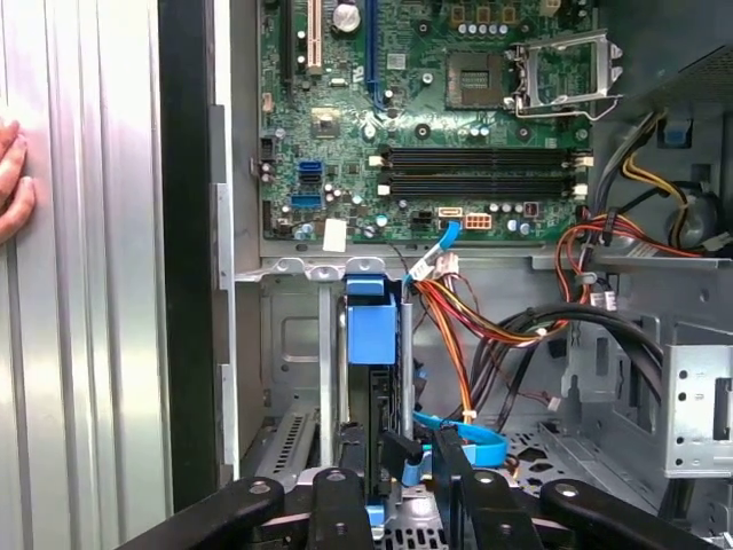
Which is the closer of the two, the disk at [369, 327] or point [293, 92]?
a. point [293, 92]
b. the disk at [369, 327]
b
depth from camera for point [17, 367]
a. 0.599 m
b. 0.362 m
b
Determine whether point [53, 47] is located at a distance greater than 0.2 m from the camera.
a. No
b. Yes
b
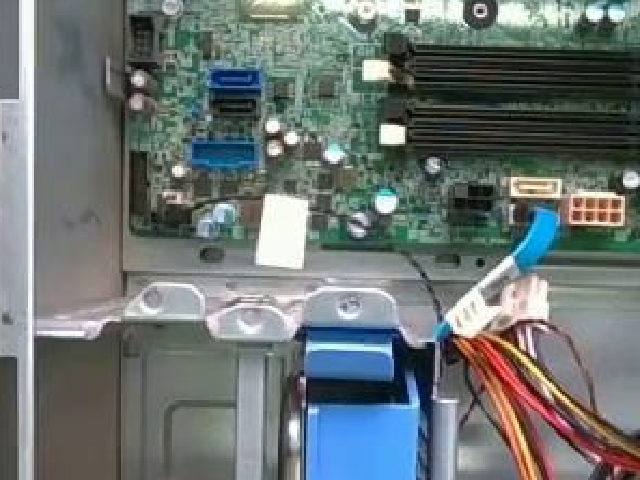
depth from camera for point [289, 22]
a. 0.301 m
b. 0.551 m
a
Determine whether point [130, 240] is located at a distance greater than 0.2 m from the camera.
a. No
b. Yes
b
